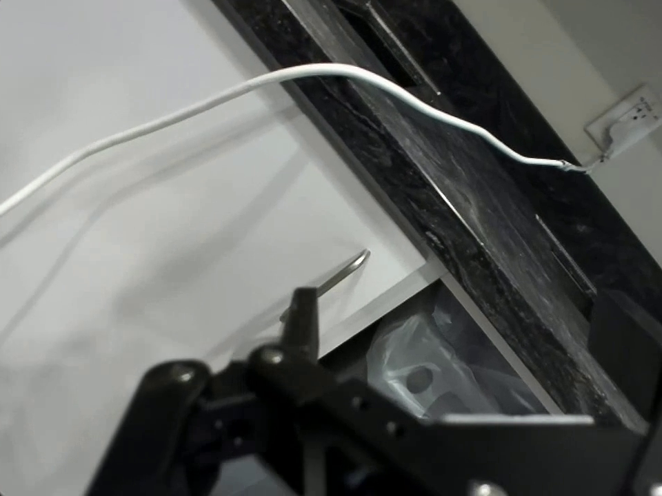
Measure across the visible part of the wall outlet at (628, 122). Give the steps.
Actual size ~ 7.8 cm
Edge pixels: (615, 104), (640, 139)
Size in the image = sqrt((640 - 615)**2 + (139 - 104)**2) = 43 px
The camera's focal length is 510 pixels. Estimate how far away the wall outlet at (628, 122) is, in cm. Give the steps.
Distance from the camera = focal length * actual size / size in the image = 510 * 7.8 / 43 = 92.5 cm
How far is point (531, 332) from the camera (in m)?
0.444
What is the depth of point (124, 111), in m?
0.487
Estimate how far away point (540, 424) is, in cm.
9.6
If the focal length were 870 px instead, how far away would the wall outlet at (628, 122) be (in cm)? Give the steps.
Distance from the camera = focal length * actual size / size in the image = 870 * 7.8 / 43 = 157.8 cm
